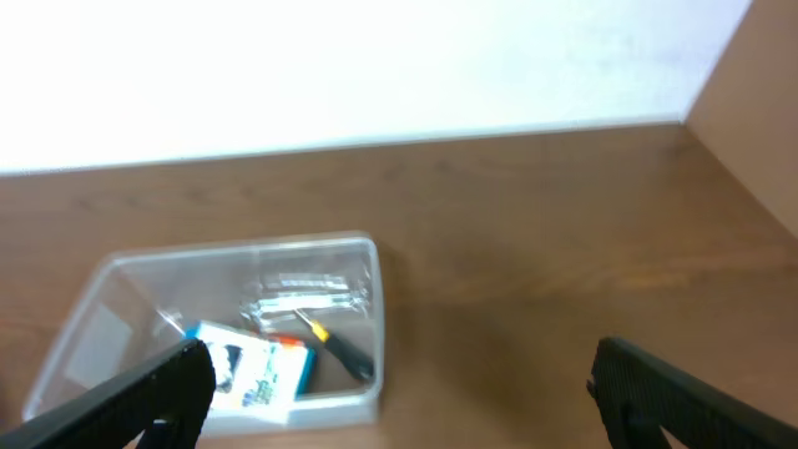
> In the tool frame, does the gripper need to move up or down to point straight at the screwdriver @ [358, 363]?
Down.
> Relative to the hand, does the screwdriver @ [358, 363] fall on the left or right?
Left.
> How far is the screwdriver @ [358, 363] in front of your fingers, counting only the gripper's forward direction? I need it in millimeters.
272 mm.
